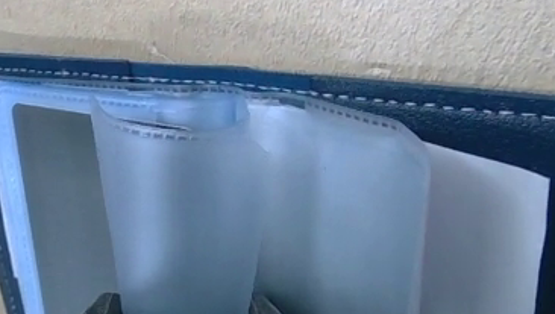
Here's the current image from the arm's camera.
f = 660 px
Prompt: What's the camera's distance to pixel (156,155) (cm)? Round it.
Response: approx. 12cm

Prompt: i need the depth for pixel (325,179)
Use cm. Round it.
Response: approx. 12cm

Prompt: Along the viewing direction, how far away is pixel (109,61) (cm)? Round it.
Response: approx. 15cm

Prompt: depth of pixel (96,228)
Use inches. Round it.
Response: approx. 6in

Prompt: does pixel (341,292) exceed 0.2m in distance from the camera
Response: no

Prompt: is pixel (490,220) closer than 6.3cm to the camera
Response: no

